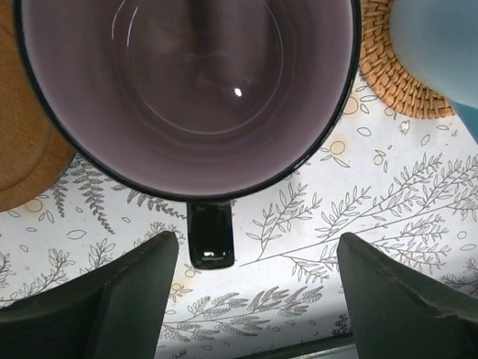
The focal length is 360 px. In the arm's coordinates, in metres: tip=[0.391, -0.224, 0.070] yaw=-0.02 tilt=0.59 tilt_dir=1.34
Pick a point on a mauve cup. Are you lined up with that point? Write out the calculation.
Mauve cup: pixel (199, 83)
Where the gripper would land: (243, 196)
Offset right in the picture ≈ -0.021 m
Offset up in the picture ≈ 0.062 m
Picture right, in the arm's axes = (cos(yaw), sin(yaw)) = (cos(-0.02), sin(-0.02)) = (1.000, -0.020)
Picture up, in the arm's axes = (-sin(yaw), cos(yaw)) = (0.020, 1.000)
Move = offset right × picture right + offset up × picture up = -0.021 × (1.000, -0.020) + 0.062 × (0.020, 1.000) = (-0.020, 0.062) m
Goal = tip + move = (0.391, -0.224) + (-0.020, 0.062) = (0.371, -0.162) m
Length of the move = √((-0.020)² + 0.062²) = 0.065 m
Lined up (within 0.02 m)? 0.065 ≥ 0.02, so no
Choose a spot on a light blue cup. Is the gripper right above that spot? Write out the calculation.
Light blue cup: pixel (473, 31)
Where the gripper would land: (243, 196)
Offset right in the picture ≈ 0.065 m
Offset up in the picture ≈ 0.078 m
Picture right, in the arm's axes = (cos(yaw), sin(yaw)) = (cos(-0.02), sin(-0.02)) = (1.000, -0.020)
Picture up, in the arm's axes = (-sin(yaw), cos(yaw)) = (0.020, 1.000)
Move = offset right × picture right + offset up × picture up = 0.065 × (1.000, -0.020) + 0.078 × (0.020, 1.000) = (0.067, 0.077) m
Goal = tip + move = (0.391, -0.224) + (0.067, 0.077) = (0.458, -0.147) m
Length of the move = √(0.067² + 0.077²) = 0.102 m
Lined up (within 0.02 m)? 0.102 ≥ 0.02, so no
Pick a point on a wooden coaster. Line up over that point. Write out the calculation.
Wooden coaster: pixel (19, 155)
Where the gripper would land: (243, 196)
Offset right in the picture ≈ -0.111 m
Offset up in the picture ≈ 0.028 m
Picture right, in the arm's axes = (cos(yaw), sin(yaw)) = (cos(-0.02), sin(-0.02)) = (1.000, -0.020)
Picture up, in the arm's axes = (-sin(yaw), cos(yaw)) = (0.020, 1.000)
Move = offset right × picture right + offset up × picture up = -0.111 × (1.000, -0.020) + 0.028 × (0.020, 1.000) = (-0.110, 0.030) m
Goal = tip + move = (0.391, -0.224) + (-0.110, 0.030) = (0.281, -0.194) m
Length of the move = √((-0.110)² + 0.030²) = 0.114 m
Lined up already (within 0.02 m)? 0.114 ≥ 0.02, so no
